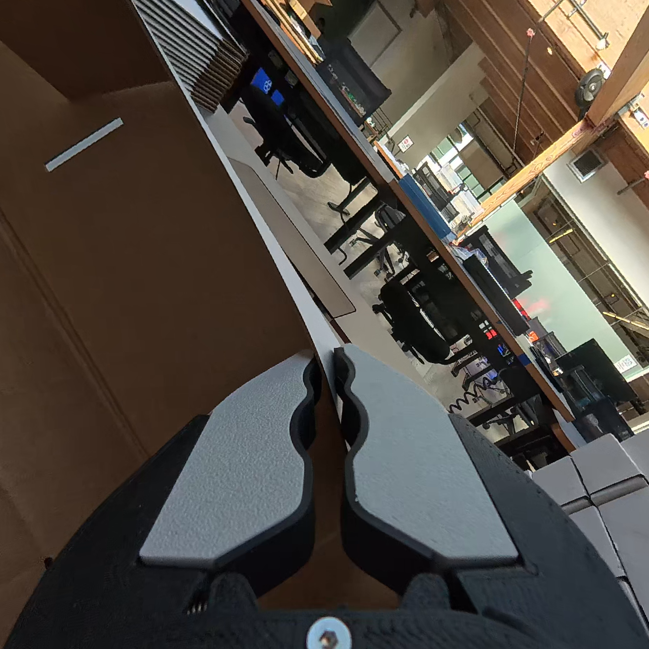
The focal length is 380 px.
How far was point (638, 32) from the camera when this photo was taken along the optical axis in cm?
369.8

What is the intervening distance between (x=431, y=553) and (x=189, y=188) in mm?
159

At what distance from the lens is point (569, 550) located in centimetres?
6.0

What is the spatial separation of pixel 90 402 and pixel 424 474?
6.16 inches

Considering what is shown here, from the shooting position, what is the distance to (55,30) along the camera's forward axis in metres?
0.146

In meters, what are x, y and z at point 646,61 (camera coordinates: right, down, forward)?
(3.060, -2.424, 4.002)

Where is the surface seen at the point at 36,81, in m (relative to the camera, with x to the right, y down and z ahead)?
(-0.122, -0.100, 0.180)

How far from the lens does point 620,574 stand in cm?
28.3

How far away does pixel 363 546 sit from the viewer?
6.7 centimetres

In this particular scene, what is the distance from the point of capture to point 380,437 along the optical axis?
0.085 m

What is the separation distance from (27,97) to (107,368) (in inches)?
4.73

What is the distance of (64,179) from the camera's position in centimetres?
18.0

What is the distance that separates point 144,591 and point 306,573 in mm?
101

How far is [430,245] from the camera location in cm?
167.7

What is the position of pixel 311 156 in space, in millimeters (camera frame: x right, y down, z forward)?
(-77, -943, 2410)

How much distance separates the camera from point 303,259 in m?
0.513
